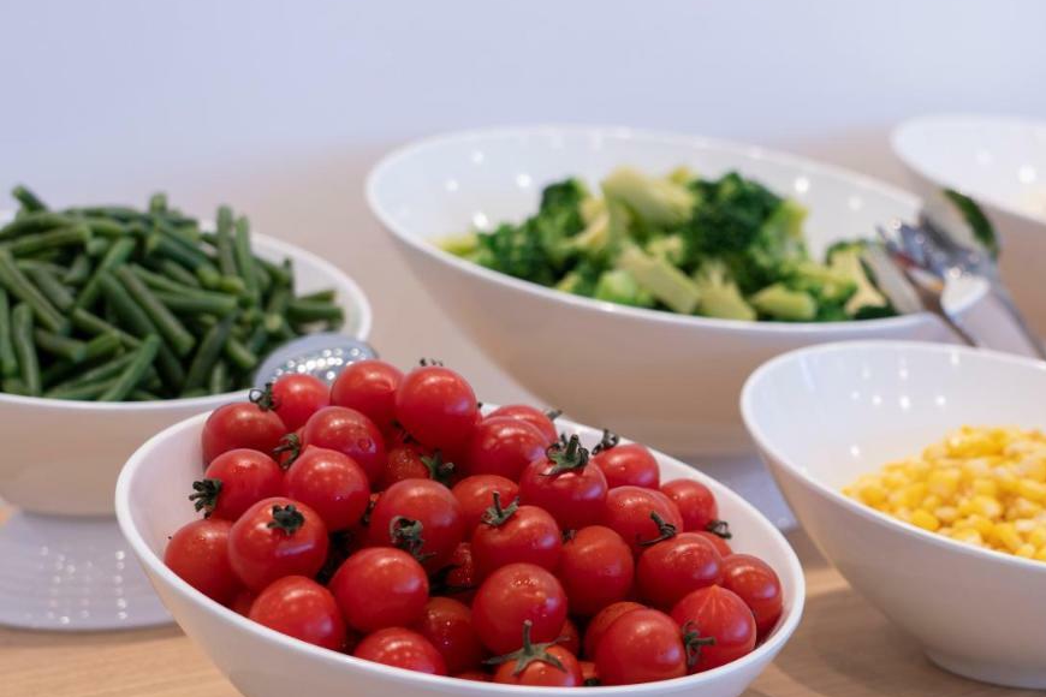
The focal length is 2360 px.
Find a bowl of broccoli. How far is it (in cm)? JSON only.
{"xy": [640, 264], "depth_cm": 107.3}
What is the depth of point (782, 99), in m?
1.319
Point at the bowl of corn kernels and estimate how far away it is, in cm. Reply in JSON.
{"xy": [1010, 507], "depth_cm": 93.2}
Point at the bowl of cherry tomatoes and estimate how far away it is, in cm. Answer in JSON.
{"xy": [456, 587], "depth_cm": 79.1}
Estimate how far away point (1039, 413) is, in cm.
105.0
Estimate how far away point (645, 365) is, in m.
1.036
